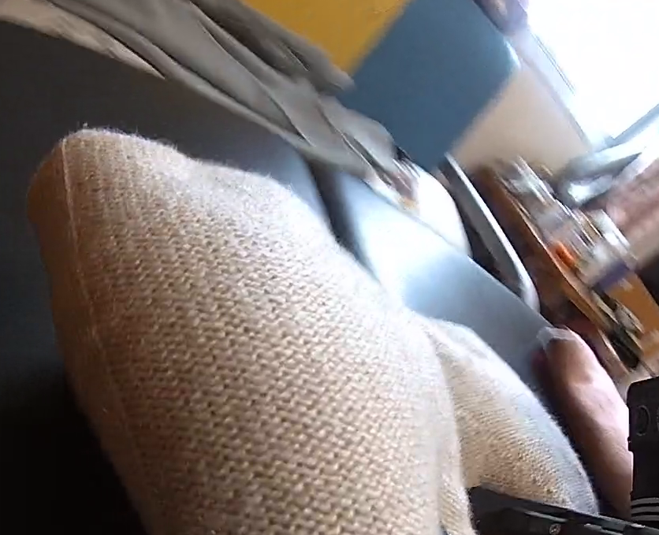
Input: Say whether the point at (544, 21) sits closer to the lens than the point at (373, 203) does.
[A] Yes
[B] No
Output: B
Input: how far the point at (508, 27) from the point at (544, 21)
[A] 41 centimetres
[B] 69 centimetres
[C] 25 centimetres
[D] 15 centimetres
Output: A
Input: Find the depth of the point at (568, 202).
[A] 167 centimetres
[B] 110 centimetres
Output: A
Input: Which is at a greater distance from the camera, the point at (165, 70) or the point at (508, 27)?
[A] the point at (508, 27)
[B] the point at (165, 70)
Output: A
Input: What's the camera depth reading for the point at (508, 76)?
[A] 922 centimetres
[B] 235 centimetres
[C] 465 centimetres
[D] 118 centimetres
Output: D
Input: does the point at (570, 124) sit further than 80 centimetres away from the lens
[A] Yes
[B] No
Output: A
Input: In three-dimensional space, how far apart are the point at (508, 76) and the point at (165, 70)?
[A] 50 centimetres
[B] 28 centimetres
[C] 90 centimetres
Output: C
